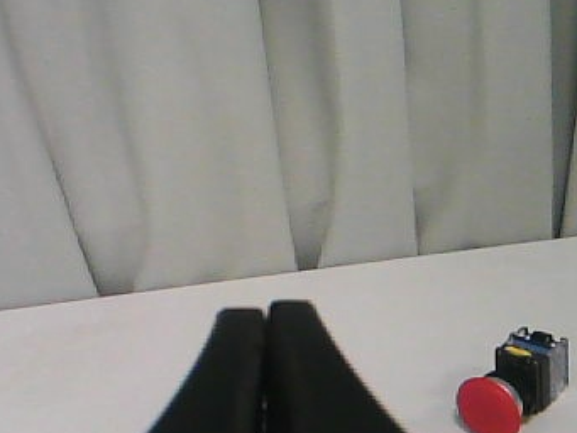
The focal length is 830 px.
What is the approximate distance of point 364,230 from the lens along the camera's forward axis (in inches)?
26.81

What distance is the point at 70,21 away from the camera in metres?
0.593

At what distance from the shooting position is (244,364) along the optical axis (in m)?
0.102

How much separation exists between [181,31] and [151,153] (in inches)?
3.91

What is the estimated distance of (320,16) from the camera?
0.606 m

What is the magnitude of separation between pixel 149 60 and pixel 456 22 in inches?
9.17

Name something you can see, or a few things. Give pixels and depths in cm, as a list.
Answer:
- red button (510, 384): 48.1 cm

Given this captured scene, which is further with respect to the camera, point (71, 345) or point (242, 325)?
point (71, 345)

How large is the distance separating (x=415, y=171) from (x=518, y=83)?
105 mm

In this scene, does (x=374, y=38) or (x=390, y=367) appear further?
(x=374, y=38)

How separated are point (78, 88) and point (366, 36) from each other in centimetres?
21.8

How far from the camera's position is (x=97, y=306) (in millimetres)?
681

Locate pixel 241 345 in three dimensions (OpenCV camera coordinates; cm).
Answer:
(-0.6, 1.6, 10.7)

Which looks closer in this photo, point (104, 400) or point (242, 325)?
point (242, 325)

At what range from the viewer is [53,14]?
0.590 m

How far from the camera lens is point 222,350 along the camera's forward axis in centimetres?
10.5

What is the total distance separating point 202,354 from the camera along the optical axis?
104mm

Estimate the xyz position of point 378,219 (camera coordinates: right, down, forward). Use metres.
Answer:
(0.073, 0.002, 0.678)
